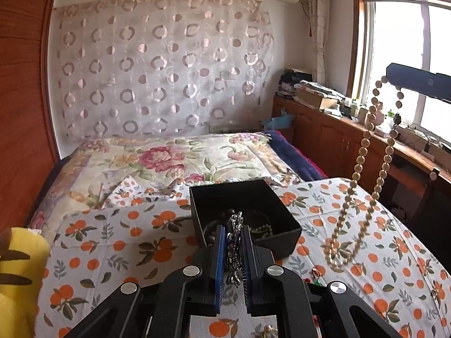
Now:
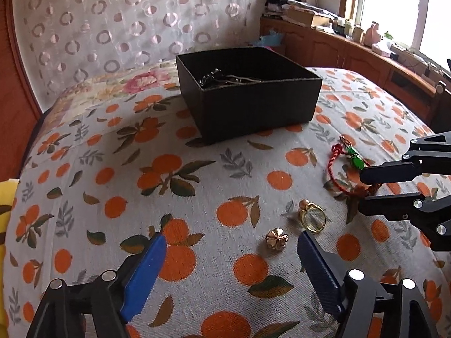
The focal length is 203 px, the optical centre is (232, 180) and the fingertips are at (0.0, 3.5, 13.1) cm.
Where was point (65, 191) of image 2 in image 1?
[97, 285]
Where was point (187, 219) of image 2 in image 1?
[189, 329]
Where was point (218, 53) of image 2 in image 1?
[223, 188]
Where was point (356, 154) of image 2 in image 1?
[321, 285]
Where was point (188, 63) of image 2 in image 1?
[198, 198]
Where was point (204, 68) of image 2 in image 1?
[210, 206]
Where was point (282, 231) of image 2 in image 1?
out of view
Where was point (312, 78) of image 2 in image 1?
[293, 230]
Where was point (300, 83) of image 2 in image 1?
[282, 237]
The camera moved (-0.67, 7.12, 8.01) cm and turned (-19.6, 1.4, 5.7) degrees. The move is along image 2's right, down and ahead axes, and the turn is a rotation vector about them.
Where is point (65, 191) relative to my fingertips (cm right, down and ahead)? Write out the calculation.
Match in image 1: (97, 285)
Lens distortion: too large to triangulate
Estimated depth ≈ 15.0 cm
Right of the camera ≈ -16.6 cm
Down from the camera ≈ 1.0 cm
From the fingertips = (right, down, depth) - fingertips = (-16.6, 1.0, 15.0) - (0.0, 3.5, 13.1) = (-16.6, -2.5, 1.9) cm
Would closing now pinch that exact spot? no
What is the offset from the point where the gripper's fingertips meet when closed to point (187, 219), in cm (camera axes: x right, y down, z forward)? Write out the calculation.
Match in image 1: (189, 329)
Lens distortion: too large to triangulate
Estimated depth ≈ 13.9 cm
Right of the camera = (x - centre x) × depth / focal length = (187 - 232) × 13.9 / 203 = -3.1 cm
Down from the camera = (y - centre y) × depth / focal length = (219 - 180) × 13.9 / 203 = 2.7 cm
From the fingertips = (right, down, depth) - fingertips = (-3.1, 2.7, 13.9) - (0.0, 3.5, 13.1) = (-3.1, -0.8, 0.8) cm
Would closing now pinch that exact spot? maybe
